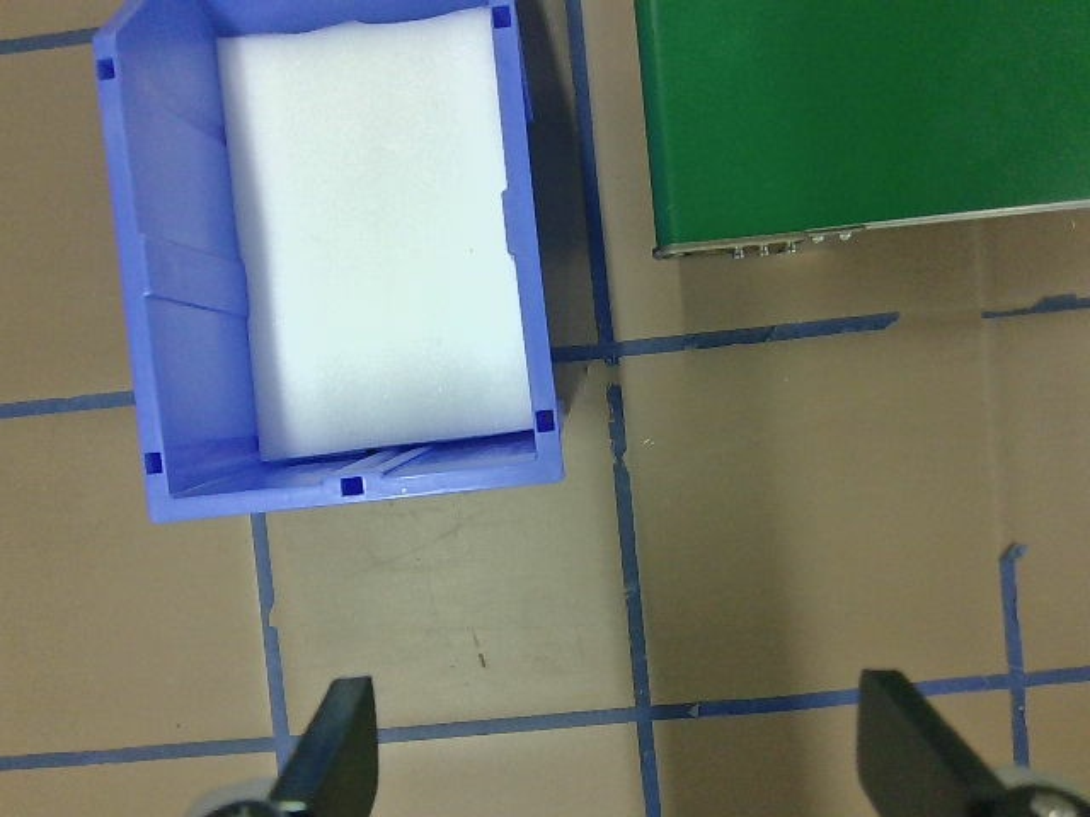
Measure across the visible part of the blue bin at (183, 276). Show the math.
True span ≈ 20.3 cm
Edges: (121, 264), (534, 222)
Apparent span = √((534 - 121)² + (264 - 222)²) = 415 px
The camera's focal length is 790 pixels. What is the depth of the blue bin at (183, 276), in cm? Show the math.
Distance = focal length × true span / apparent span = 790 × 20.3 / 415 = 38.6 cm
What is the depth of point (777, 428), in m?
0.505
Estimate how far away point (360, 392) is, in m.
0.485
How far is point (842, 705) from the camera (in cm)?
51.3
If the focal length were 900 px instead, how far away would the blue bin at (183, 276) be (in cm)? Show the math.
Distance = focal length × true span / apparent span = 900 × 20.3 / 415 = 44.0 cm
